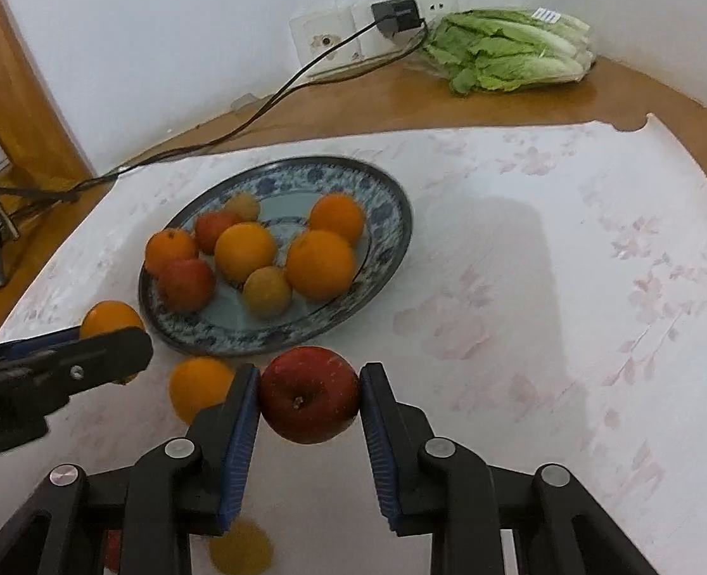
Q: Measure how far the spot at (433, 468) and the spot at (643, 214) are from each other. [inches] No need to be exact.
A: 9 inches
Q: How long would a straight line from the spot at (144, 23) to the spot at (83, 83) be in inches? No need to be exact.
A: 4 inches
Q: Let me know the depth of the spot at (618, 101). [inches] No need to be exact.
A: 13 inches
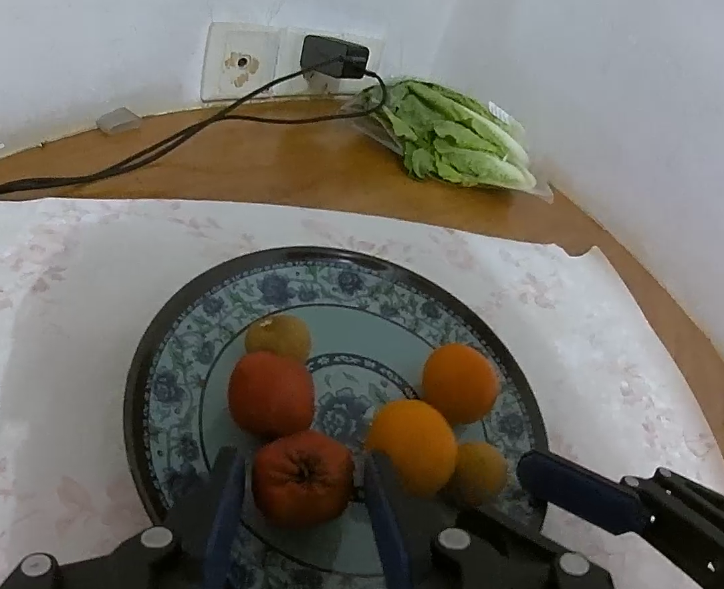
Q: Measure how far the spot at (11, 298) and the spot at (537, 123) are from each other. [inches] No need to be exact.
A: 26 inches
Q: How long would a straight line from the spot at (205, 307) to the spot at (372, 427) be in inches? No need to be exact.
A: 3 inches
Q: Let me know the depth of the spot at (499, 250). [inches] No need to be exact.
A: 13 inches
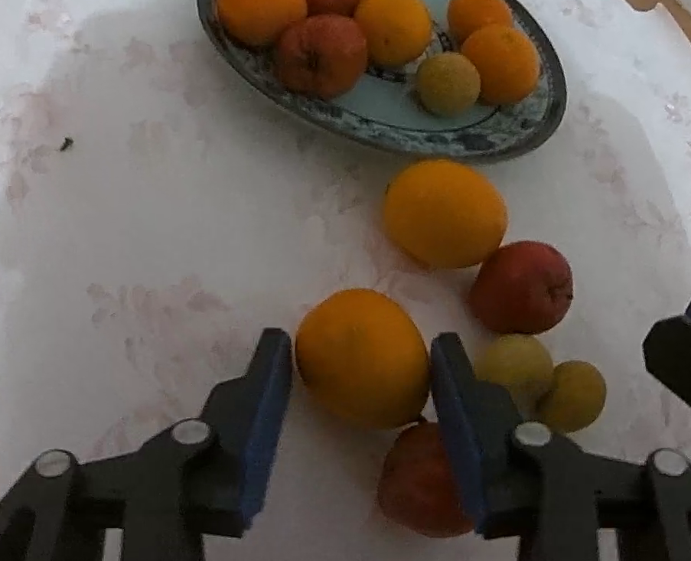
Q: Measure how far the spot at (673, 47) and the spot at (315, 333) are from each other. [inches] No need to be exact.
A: 16 inches
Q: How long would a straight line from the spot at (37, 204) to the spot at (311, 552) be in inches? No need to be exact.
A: 5 inches
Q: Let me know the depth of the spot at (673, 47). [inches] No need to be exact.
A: 12 inches
